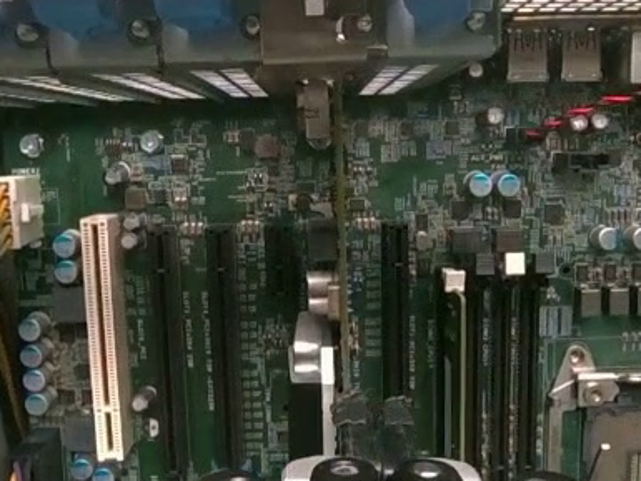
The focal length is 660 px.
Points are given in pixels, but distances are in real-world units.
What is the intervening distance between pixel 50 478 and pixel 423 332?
14.2 cm

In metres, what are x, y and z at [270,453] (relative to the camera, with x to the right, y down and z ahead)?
(-0.018, 0.080, 0.248)

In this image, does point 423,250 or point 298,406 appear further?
point 423,250

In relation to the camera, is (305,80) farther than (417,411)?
No

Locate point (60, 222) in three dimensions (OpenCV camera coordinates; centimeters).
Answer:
(-9.2, -0.7, 23.4)

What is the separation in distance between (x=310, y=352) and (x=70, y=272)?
0.337 feet

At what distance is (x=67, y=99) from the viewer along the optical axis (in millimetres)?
191

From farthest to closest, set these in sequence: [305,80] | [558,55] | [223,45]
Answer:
1. [558,55]
2. [305,80]
3. [223,45]

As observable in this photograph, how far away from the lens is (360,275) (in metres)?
0.24

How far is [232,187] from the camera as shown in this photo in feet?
0.76

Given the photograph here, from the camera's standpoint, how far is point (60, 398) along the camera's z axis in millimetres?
243

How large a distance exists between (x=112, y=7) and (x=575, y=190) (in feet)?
0.58

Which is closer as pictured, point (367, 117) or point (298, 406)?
point (298, 406)

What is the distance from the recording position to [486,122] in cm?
22.2

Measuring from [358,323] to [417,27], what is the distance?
0.14m

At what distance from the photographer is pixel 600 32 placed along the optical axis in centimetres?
20.9

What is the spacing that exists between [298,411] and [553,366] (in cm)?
11.7

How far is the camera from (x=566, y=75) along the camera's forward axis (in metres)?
0.21

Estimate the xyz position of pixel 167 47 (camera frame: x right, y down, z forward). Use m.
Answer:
(-0.028, -0.035, 0.119)

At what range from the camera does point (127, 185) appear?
0.762 feet

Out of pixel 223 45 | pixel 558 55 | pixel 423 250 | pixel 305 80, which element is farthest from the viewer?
pixel 423 250

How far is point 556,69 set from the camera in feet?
0.71

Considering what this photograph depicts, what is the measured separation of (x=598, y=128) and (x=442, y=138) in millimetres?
53
